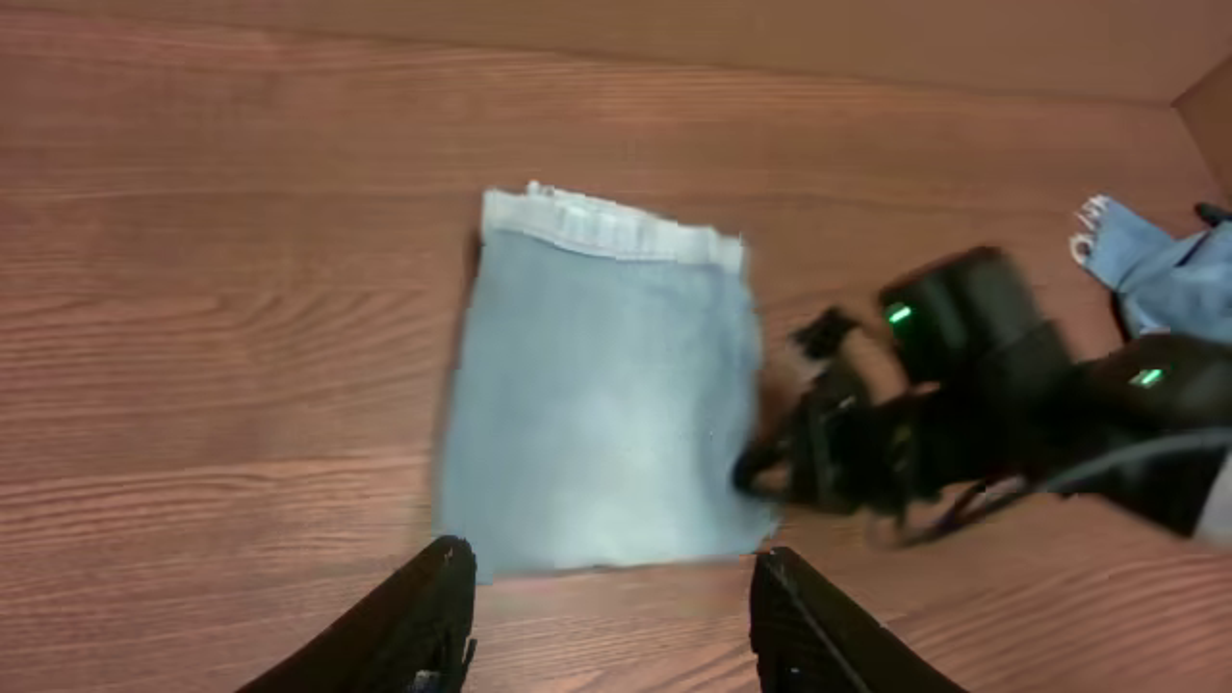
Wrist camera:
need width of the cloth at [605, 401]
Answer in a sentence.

The estimated width of the cloth at [605, 401] is 0.250 m.

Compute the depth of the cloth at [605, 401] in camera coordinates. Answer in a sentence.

The cloth at [605, 401] has a depth from the camera of 0.480 m.

